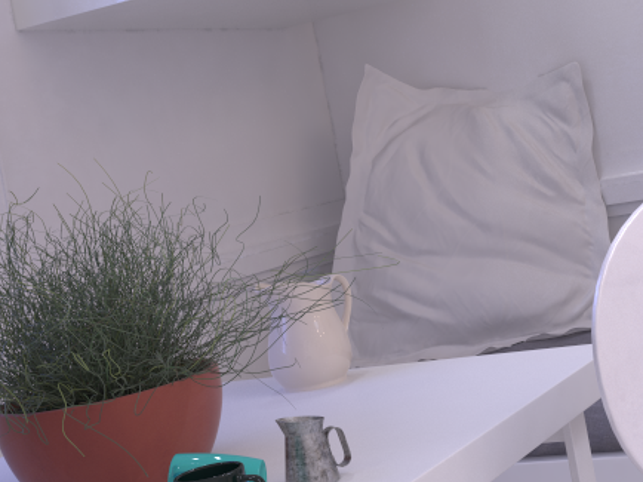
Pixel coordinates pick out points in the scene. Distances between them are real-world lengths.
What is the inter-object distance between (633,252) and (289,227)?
1661mm

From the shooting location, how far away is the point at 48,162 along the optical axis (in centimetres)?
233

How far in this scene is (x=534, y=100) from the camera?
9.19 ft

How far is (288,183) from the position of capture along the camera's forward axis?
9.59 feet

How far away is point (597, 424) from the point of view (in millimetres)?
2054

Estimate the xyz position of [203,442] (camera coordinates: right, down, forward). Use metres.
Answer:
(-0.12, 0.21, 1.42)

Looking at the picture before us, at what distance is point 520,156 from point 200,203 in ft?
2.20

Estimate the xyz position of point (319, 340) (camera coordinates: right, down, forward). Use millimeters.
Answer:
(-1, 133, 1807)

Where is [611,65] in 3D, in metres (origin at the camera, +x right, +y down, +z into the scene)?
(0.61, -0.37, 2.72)

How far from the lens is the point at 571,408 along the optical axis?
154 cm

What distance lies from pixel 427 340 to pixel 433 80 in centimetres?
62

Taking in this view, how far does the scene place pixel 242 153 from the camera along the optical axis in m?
2.79

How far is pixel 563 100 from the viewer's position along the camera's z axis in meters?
2.75

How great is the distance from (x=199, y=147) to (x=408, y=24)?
0.60 m

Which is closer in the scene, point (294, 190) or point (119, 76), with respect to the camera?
point (119, 76)

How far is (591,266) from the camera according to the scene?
8.91ft

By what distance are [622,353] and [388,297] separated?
1.47 m

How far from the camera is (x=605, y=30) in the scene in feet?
8.89

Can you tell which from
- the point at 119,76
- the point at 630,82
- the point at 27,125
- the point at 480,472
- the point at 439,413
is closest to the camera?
the point at 480,472

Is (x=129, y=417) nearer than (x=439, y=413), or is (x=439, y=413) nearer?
(x=129, y=417)

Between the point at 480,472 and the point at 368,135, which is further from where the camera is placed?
the point at 368,135

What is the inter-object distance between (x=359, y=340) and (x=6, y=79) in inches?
36.6

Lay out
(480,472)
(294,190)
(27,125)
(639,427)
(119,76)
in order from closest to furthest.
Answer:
(639,427) < (480,472) < (27,125) < (119,76) < (294,190)
